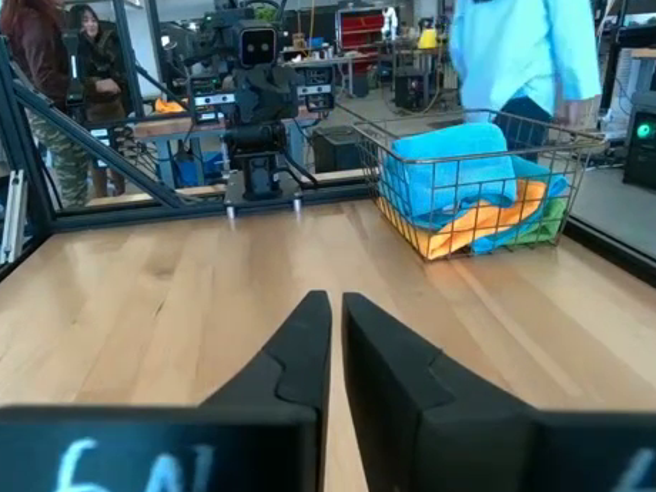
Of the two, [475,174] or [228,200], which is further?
[228,200]

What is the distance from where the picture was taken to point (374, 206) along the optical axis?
0.75 metres

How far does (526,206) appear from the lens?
0.56 meters

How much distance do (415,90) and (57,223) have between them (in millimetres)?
4013

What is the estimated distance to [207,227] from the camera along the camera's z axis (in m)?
0.72

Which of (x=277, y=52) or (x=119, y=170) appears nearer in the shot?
(x=277, y=52)

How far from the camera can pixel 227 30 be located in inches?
22.87

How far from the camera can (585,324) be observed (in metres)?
0.42

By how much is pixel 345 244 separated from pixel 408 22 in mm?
4193

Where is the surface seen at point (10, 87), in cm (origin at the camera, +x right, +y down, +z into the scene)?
(-46.0, -23.0, 62.7)

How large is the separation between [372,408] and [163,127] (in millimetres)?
1978

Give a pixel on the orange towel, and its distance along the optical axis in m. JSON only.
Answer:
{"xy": [474, 230], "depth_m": 0.555}

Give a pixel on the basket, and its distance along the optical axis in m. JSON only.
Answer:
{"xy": [392, 184], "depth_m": 0.627}

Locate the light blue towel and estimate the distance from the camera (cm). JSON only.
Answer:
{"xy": [449, 149], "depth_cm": 58.0}

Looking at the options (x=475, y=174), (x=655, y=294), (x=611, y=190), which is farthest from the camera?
(x=611, y=190)

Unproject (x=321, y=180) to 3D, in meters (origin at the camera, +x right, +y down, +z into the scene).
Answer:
(-0.014, -0.116, 0.828)

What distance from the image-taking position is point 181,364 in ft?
1.30

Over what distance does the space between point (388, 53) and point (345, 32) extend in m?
0.44

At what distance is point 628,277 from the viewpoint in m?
0.49

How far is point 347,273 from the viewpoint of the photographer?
0.54 metres
